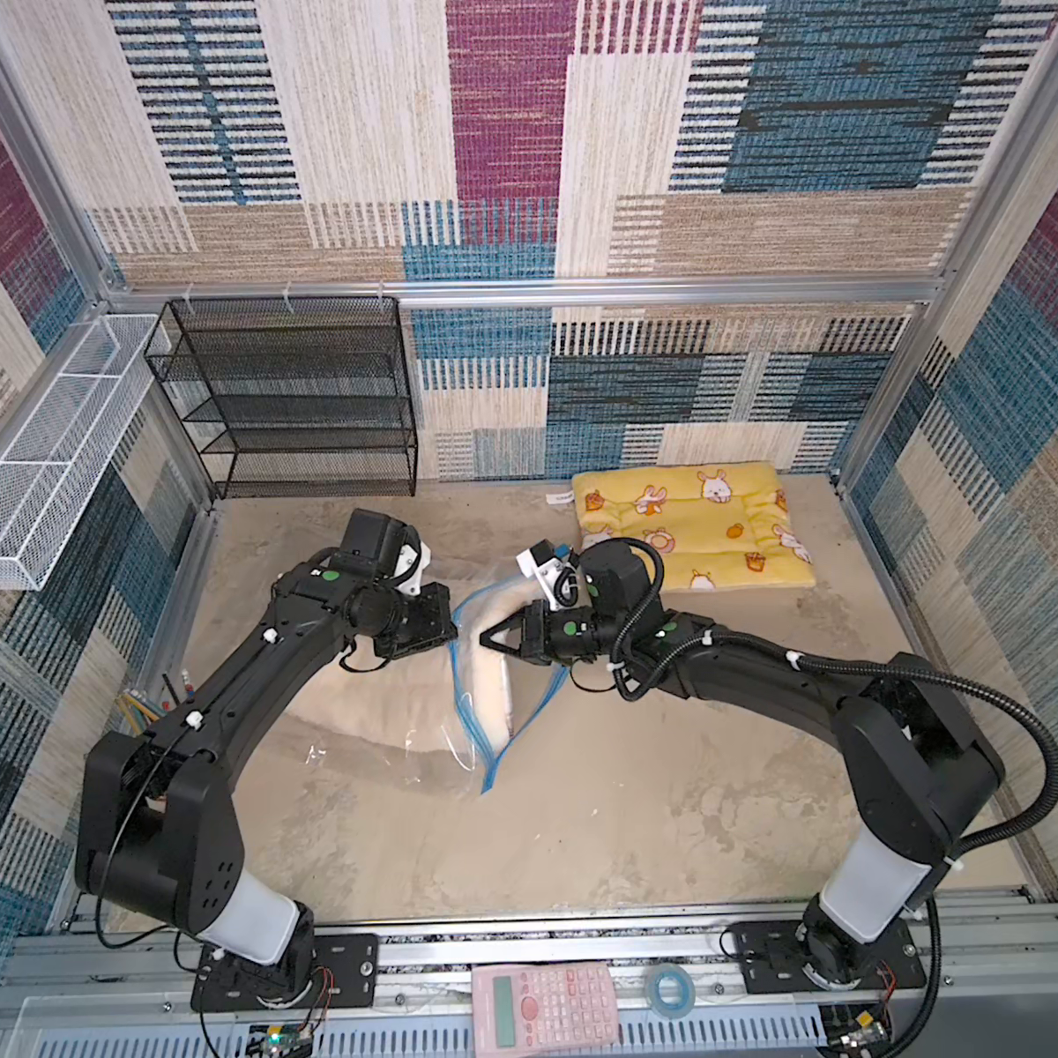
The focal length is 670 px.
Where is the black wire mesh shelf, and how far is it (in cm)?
(281, 398), 110.8 cm
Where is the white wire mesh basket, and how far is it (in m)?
(18, 525), 0.719 m
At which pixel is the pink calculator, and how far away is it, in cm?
(516, 1009), 71.5 cm
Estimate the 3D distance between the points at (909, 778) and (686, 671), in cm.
20.7
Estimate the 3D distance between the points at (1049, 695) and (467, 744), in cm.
70.9
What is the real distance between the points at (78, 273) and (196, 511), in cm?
46.1
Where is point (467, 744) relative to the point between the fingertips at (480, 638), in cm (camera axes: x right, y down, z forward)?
-1.5, 12.2, -3.2
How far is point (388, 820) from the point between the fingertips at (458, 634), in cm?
25.6
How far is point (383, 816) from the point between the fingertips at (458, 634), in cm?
25.6
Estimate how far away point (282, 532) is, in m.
1.177
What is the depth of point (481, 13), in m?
0.709
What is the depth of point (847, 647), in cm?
101.3
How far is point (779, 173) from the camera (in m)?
0.850
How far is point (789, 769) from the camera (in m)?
0.896
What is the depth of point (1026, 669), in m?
0.848
